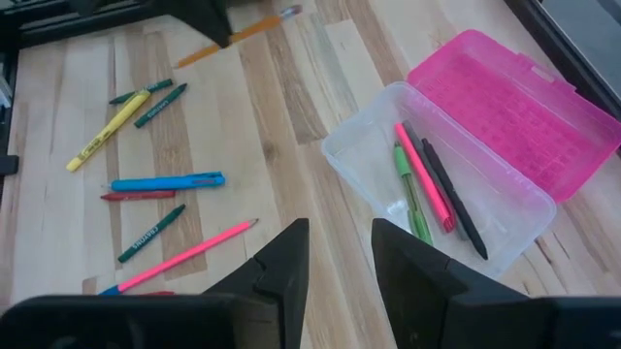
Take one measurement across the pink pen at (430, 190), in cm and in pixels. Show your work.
Real span ≈ 13.2 cm
Edges: (395, 127), (452, 230)
Apparent span = √((452 − 395)² + (230 − 127)²) = 118 px
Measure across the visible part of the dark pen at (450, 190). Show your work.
Real span ≈ 14.4 cm
Edges: (423, 138), (486, 259)
Apparent span = √((486 − 423)² + (259 − 138)²) = 136 px
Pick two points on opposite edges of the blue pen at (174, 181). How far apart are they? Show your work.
Real span ≈ 13.4 cm
Edges: (110, 187), (224, 178)
Apparent span = √((224 − 110)² + (187 − 178)²) = 114 px
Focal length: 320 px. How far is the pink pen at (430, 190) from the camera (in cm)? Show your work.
Distance = focal length × real span / apparent span = 320 × 13.2 / 118 = 35.8 cm
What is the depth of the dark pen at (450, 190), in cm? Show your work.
Distance = focal length × real span / apparent span = 320 × 14.4 / 136 = 33.9 cm
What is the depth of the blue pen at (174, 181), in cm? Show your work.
Distance = focal length × real span / apparent span = 320 × 13.4 / 114 = 37.6 cm
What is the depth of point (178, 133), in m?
0.40
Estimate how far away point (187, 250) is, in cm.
33.9
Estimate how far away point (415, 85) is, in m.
0.40
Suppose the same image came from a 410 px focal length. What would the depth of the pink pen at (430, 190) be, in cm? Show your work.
Distance = focal length × real span / apparent span = 410 × 13.2 / 118 = 45.9 cm
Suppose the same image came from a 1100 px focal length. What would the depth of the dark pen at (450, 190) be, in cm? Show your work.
Distance = focal length × real span / apparent span = 1100 × 14.4 / 136 = 116.5 cm
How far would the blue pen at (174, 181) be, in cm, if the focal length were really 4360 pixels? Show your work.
Distance = focal length × real span / apparent span = 4360 × 13.4 / 114 = 512.5 cm
